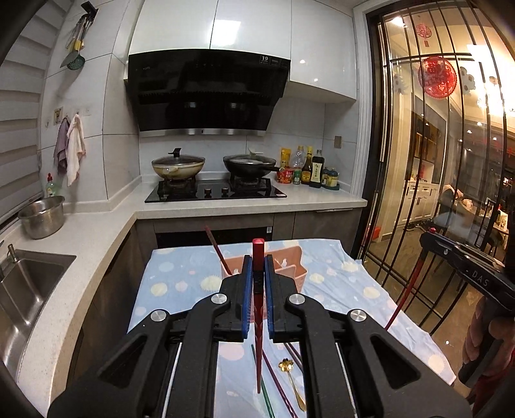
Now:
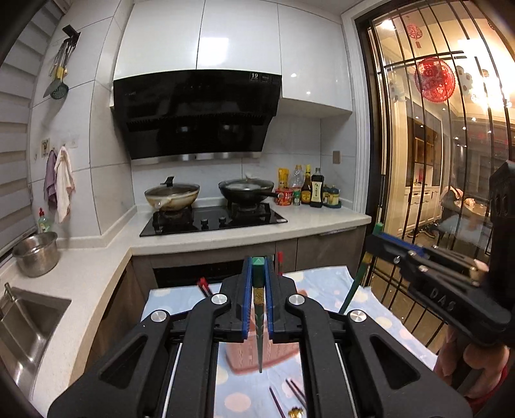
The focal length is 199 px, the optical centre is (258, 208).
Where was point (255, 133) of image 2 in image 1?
[261, 112]
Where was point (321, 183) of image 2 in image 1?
[321, 165]
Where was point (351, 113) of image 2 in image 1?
[355, 101]
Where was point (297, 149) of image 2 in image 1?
[301, 131]
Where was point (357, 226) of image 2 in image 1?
[353, 208]
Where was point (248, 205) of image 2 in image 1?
[249, 179]
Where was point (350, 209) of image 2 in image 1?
[347, 192]
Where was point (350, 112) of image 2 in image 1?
[354, 100]
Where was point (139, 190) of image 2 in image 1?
[145, 160]
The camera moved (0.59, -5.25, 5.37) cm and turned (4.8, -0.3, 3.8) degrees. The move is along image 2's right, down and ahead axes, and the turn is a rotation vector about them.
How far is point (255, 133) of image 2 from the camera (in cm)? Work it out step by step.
In image 1: (261, 112)
Lens distortion: too large to triangulate
Estimated depth ≈ 119.3 cm
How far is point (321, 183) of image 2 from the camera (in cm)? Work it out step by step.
In image 1: (321, 165)
Lens distortion: small
Without the rotation = (321, 165) rotated by (-4.8, 0.3, -3.8) degrees = (319, 178)
Shift in y = 178 - 183 = -5 px, too small to triangulate
Estimated depth ≈ 124.6 cm
